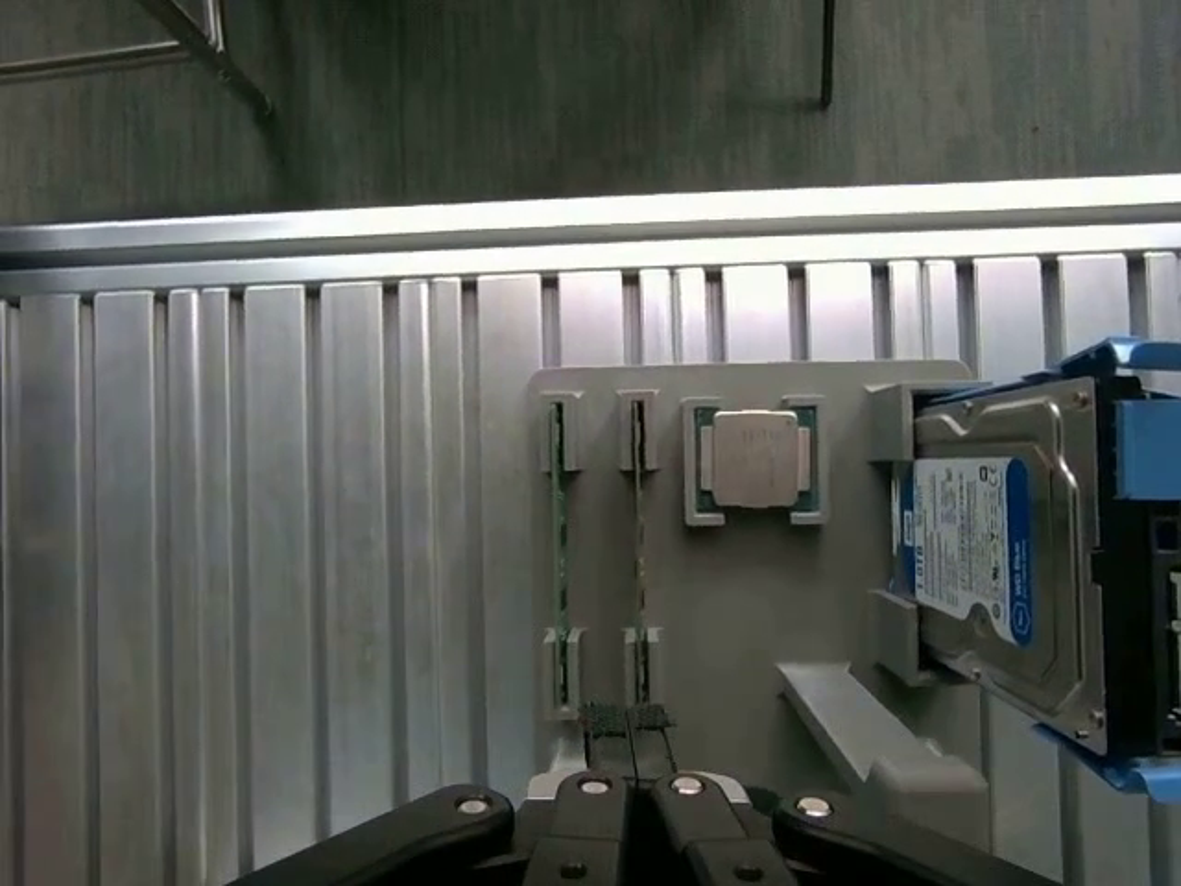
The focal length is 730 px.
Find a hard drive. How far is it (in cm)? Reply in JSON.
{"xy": [988, 554], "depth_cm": 24.4}
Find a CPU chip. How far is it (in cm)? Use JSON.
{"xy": [755, 460], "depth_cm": 32.7}
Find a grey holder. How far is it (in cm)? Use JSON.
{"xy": [740, 610], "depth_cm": 34.0}
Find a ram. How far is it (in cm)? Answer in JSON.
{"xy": [639, 545], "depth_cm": 33.7}
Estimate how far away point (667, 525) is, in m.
0.343
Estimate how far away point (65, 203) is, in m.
1.247
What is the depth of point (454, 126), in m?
1.223
